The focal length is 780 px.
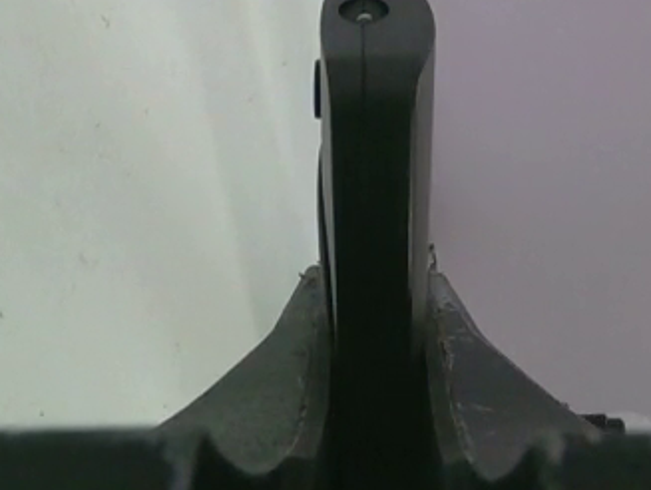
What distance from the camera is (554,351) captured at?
76.9 centimetres

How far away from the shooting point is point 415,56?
8.4 centimetres

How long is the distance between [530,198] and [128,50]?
50.3cm

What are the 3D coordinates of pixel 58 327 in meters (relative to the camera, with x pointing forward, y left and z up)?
(0.250, 0.081, -0.025)

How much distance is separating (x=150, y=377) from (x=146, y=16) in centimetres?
14.1

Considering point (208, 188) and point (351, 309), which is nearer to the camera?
point (351, 309)

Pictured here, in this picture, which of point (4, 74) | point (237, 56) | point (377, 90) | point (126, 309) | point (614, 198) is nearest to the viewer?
point (377, 90)

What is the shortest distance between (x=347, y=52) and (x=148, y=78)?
0.244 metres

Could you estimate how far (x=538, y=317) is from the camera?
762mm

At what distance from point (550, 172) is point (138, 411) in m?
0.519

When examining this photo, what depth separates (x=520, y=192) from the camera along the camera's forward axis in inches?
28.48

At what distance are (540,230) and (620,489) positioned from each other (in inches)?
28.19

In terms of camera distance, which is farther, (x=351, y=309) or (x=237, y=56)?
(x=237, y=56)

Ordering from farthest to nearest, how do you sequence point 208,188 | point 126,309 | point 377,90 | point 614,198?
point 614,198 > point 208,188 > point 126,309 > point 377,90

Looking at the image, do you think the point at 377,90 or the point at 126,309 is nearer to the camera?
the point at 377,90

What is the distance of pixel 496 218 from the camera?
29.10 inches

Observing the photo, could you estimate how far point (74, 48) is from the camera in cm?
26.8

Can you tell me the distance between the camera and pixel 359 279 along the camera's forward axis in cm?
9.7

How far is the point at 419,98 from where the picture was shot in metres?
0.087

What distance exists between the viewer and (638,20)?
0.637 meters

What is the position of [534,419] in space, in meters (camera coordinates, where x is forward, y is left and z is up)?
(0.085, -0.023, -0.019)

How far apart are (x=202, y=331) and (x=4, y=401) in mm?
116

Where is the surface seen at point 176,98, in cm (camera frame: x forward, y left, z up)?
(33.1, 6.3, 6.2)
